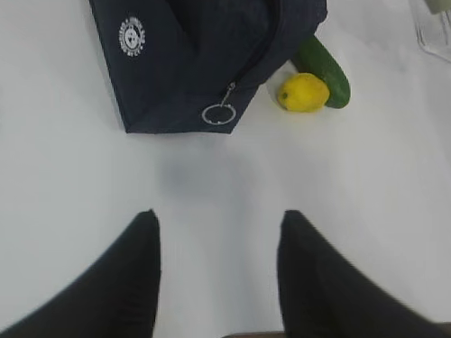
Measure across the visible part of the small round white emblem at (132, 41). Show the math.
Physical size ~ 3.5 cm
Edge pixels: (132, 17), (132, 57)
Size in pixels = 57 - 17 = 40 px
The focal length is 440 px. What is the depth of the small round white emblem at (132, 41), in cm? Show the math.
Depth = focal length * physical size / size in pixels = 440 * 3.5 / 40 = 38.5 cm
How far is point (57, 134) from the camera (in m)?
0.388
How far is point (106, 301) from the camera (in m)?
0.076
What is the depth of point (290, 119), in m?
0.520
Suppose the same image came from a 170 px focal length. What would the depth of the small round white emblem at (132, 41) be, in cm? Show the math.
Depth = focal length * physical size / size in pixels = 170 * 3.5 / 40 = 14.9 cm
